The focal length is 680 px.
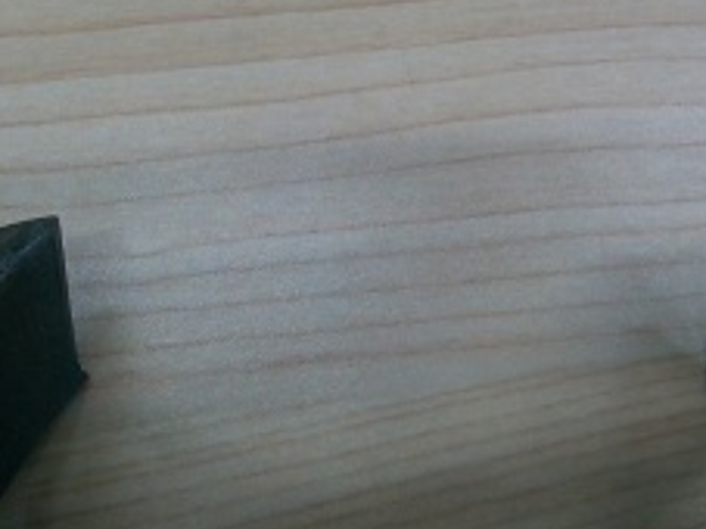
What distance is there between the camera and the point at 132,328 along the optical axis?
9.8cm

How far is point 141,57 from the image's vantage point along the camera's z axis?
116 mm

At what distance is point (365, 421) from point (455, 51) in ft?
0.219

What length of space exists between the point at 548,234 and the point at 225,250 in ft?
0.165

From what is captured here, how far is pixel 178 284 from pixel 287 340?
0.061ft

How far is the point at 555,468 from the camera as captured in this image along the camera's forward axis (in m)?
0.093

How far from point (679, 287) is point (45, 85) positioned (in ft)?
0.356

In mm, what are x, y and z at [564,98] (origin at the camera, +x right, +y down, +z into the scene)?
(36, -29, 116)

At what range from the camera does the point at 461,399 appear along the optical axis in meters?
0.096

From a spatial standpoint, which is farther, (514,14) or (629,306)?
(514,14)

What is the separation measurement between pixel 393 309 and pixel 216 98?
0.047 meters

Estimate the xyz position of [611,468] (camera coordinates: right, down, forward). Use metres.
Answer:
(0.035, 0.027, 0.094)

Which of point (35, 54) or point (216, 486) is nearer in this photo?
point (216, 486)

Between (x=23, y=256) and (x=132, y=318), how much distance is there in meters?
0.027

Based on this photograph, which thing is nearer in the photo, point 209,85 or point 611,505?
point 611,505

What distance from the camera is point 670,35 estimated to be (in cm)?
12.2

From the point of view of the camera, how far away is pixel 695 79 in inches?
4.69

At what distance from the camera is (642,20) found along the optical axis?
12.4cm

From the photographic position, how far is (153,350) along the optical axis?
9.7 centimetres

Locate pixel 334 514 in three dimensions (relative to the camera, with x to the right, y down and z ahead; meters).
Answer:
(-0.003, 0.032, 0.090)

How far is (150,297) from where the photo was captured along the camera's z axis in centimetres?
10.0
